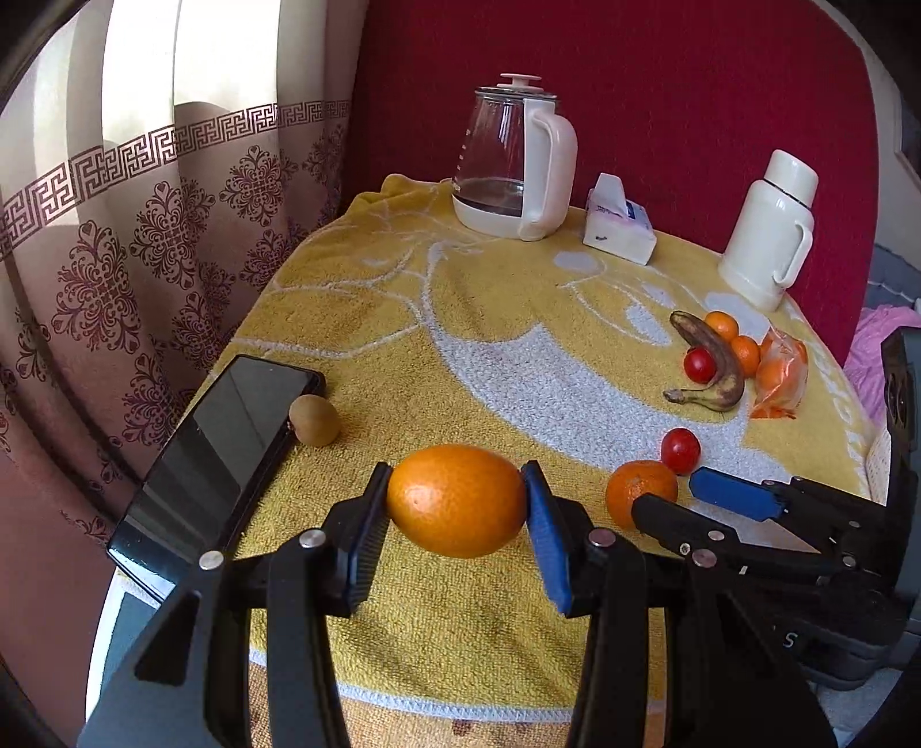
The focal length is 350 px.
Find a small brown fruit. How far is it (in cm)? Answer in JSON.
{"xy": [315, 419], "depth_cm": 17.1}
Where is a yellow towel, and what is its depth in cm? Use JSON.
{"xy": [545, 351], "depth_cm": 25.9}
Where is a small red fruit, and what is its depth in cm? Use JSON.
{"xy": [679, 445], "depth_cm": 17.9}
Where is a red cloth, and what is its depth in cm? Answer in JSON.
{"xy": [689, 136], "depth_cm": 57.6}
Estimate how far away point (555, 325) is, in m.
0.28
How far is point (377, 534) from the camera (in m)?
0.09
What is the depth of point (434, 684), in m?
0.10
